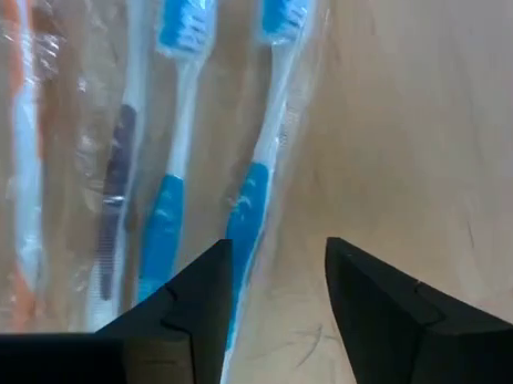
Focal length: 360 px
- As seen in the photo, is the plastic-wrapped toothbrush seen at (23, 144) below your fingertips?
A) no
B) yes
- A) no
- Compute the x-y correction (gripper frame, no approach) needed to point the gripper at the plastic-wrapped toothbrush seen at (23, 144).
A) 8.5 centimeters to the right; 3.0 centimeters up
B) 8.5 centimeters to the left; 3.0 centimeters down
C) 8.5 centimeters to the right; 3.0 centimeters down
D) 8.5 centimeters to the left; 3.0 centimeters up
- D) 8.5 centimeters to the left; 3.0 centimeters up
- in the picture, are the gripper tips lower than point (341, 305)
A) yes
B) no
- B) no
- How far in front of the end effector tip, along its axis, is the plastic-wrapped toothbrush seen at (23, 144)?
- 2.0 centimeters
